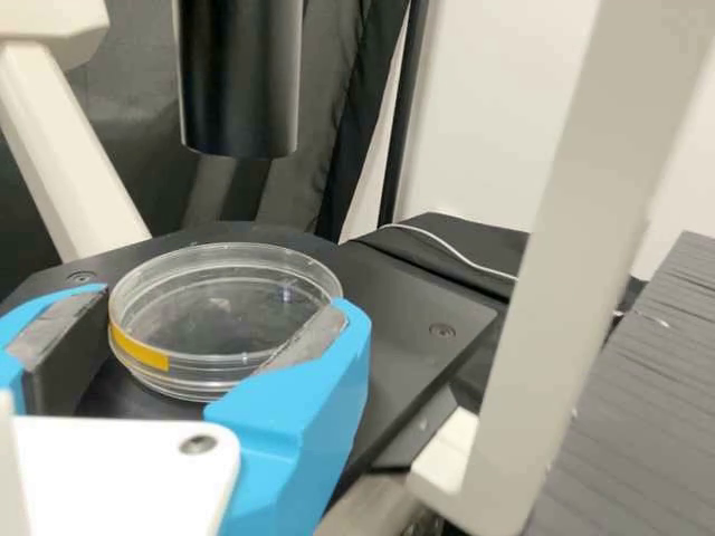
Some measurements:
The camera sees the surface at (x=543, y=147) at a depth of 84.9 centimeters.
The camera sees the surface at (x=457, y=74) at a depth of 90.1 centimeters.
The camera sees the surface at (x=545, y=65) at a depth of 80.7 centimeters.
The camera sees the surface at (x=441, y=70) at a depth of 91.8 centimeters.
The camera sees the surface at (x=486, y=24) at a depth of 84.5 centimeters.
The camera sees the surface at (x=498, y=117) at a depth of 87.8 centimeters.
